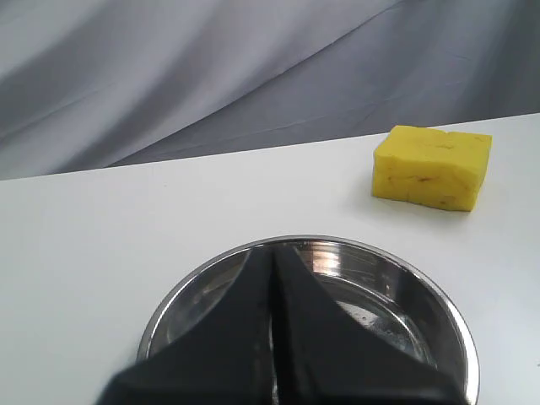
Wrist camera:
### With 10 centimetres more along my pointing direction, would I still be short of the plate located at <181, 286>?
Yes

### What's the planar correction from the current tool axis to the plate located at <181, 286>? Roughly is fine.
Left by 3 inches, then down by 5 inches

